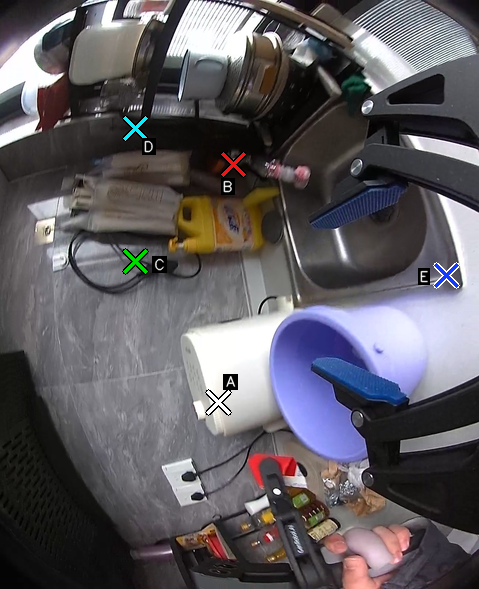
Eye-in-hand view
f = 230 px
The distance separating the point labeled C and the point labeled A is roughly 14.9 inches.
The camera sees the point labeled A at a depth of 12.3 inches.
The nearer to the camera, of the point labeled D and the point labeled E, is the point labeled E.
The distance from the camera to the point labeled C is 19.3 inches.
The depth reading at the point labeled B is 17.5 inches.
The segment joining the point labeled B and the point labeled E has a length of 18.0 inches.
